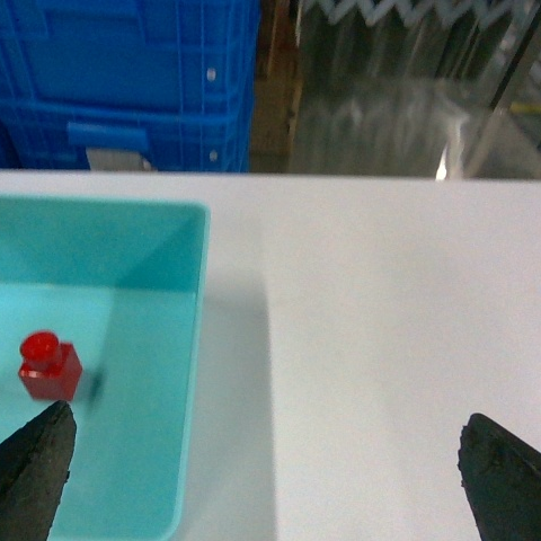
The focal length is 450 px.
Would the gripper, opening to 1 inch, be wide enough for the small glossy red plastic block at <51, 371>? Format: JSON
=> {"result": false}
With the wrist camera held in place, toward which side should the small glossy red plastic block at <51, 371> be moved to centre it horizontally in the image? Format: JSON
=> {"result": "right"}
